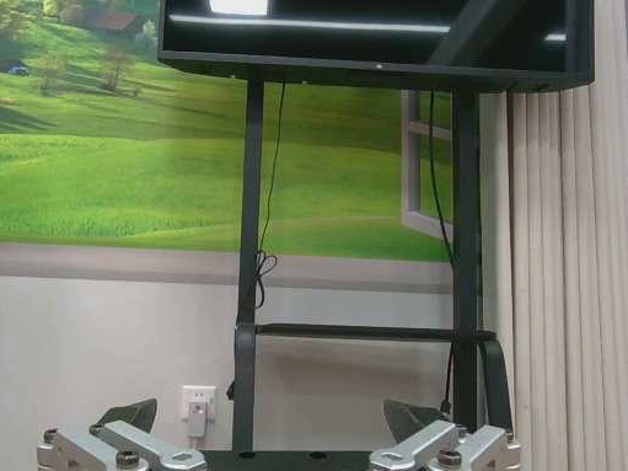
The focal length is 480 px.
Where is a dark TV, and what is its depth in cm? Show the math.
Position in the image: (483, 46)
Edge pixels: (160, 45), (592, 45)
Size in pixels = 592 − 160 = 432 px
True size ≈ 94.7 cm
Depth = focal length × true size ÷ size in pixels = 480 × 94.7 ÷ 432 = 105.2 cm
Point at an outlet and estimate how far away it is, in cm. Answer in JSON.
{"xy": [192, 392], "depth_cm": 119.8}
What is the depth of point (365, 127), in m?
1.288
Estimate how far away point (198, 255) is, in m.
1.232
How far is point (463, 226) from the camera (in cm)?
113.2
